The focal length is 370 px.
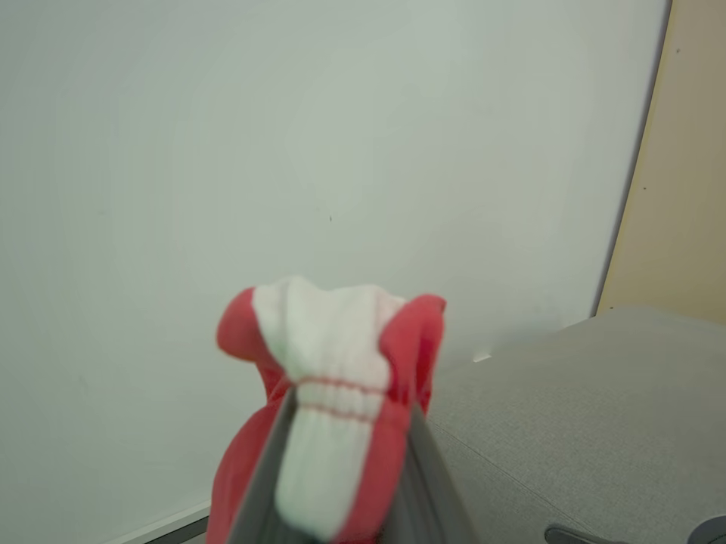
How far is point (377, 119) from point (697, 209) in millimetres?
1230

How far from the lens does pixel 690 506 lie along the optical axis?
0.406m

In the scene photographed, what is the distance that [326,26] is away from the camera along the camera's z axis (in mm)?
602

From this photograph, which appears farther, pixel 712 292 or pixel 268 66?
pixel 712 292

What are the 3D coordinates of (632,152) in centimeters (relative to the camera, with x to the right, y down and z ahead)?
(107.5, -47.8, 151.8)

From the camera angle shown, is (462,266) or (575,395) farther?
(462,266)

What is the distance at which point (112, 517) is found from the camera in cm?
54.2

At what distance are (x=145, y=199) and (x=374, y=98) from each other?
44.0 cm

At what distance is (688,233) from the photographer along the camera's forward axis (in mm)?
1296

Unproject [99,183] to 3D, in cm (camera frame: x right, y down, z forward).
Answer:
(-33.9, -11.4, 45.0)

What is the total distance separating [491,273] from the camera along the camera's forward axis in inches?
42.36

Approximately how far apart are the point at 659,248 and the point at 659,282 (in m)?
0.135

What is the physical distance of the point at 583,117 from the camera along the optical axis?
1199mm

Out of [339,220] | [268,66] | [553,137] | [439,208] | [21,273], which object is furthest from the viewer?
[553,137]

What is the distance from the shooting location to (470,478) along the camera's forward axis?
19.44 inches

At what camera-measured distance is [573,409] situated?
56.4cm

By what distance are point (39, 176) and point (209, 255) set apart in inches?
9.07

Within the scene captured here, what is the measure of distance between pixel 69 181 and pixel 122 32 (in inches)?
7.69

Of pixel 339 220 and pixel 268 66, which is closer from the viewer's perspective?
pixel 268 66

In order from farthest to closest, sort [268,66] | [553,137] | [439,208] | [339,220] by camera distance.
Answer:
1. [553,137]
2. [439,208]
3. [339,220]
4. [268,66]

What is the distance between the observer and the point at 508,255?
3.635 feet

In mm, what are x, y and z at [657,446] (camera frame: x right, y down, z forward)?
(396, 235, 490)

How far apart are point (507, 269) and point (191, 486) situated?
977 millimetres
